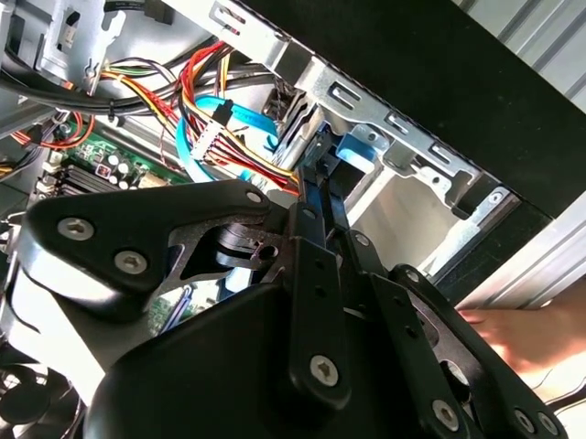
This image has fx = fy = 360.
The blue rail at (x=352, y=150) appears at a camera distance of 5.7in.
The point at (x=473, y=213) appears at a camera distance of 6.1in.
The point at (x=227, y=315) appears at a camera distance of 3.0in.
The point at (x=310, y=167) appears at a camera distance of 6.4in.
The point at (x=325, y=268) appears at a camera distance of 3.6in.
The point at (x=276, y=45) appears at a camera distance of 4.8in.
